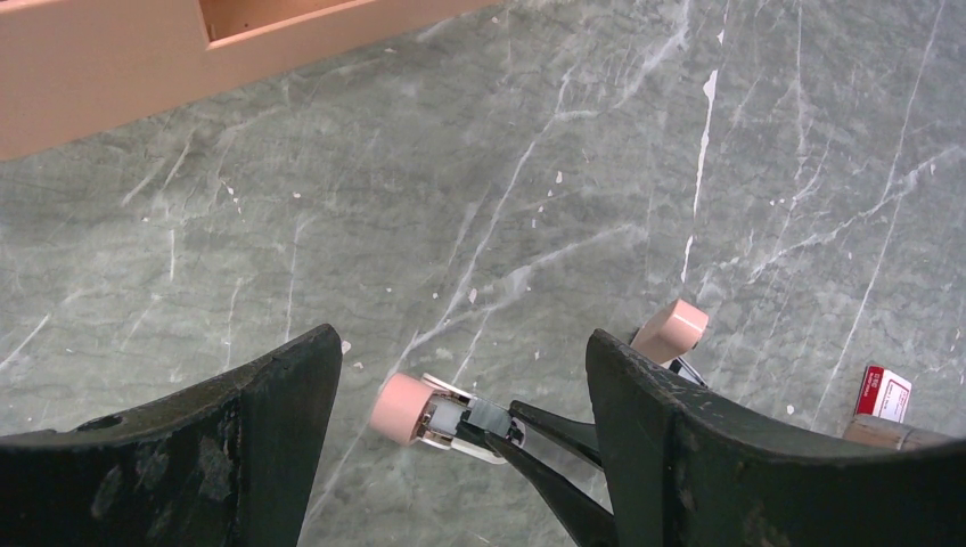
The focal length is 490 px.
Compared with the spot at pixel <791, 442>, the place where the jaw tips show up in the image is higher.
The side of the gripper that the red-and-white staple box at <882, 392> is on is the right.
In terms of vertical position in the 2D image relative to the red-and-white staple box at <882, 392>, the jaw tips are further up.
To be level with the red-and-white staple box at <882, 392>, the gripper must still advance 0.085 metres.
